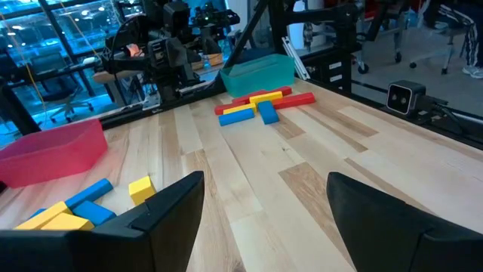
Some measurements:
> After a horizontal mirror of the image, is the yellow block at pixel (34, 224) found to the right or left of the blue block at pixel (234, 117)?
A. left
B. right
B. right
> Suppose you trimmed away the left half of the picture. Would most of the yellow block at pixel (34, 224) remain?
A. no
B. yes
A. no
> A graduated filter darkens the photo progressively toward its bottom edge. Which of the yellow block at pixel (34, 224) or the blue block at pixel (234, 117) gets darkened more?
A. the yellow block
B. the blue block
A. the yellow block
